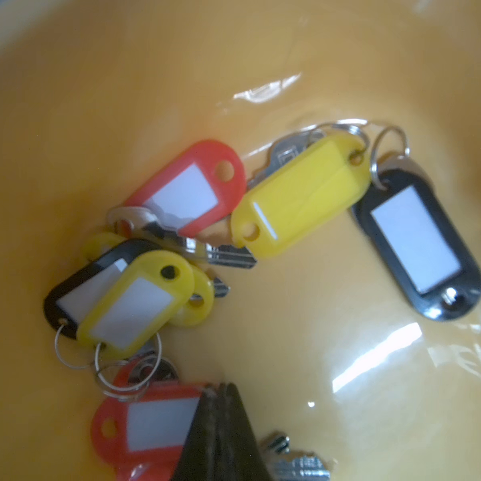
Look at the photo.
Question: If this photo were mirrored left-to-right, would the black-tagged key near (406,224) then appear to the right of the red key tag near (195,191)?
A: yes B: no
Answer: B

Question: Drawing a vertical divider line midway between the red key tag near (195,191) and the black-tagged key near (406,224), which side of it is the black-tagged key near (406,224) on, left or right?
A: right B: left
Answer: A

